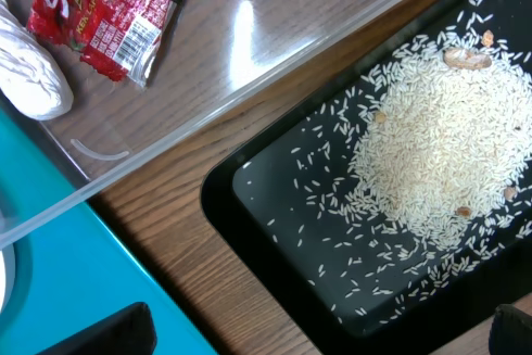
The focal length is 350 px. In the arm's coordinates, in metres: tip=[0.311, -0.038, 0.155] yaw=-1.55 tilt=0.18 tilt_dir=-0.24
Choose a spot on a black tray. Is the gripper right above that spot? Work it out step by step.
Black tray: at (368, 349)
Where the gripper would land: (311, 186)
Offset right in the image ≈ 0.044 m
Offset up in the image ≈ -0.128 m
Image right, in the arm's axes = (cos(yaw), sin(yaw)) = (cos(-1.55), sin(-1.55)) = (0.021, -1.000)
Image up, in the arm's axes = (-sin(yaw), cos(yaw)) = (1.000, 0.021)
Move = offset right × image right + offset up × image up = 0.044 × (0.021, -1.000) + (-0.128) × (1.000, 0.021) = (-0.127, -0.047) m
New position = tip + move = (0.311, -0.038) + (-0.127, -0.047) = (0.184, -0.085) m
Distance to move = √((-0.127)² + (-0.047)²) = 0.135 m
Lined up (within 0.02 m)? 0.135 ≥ 0.02, so no
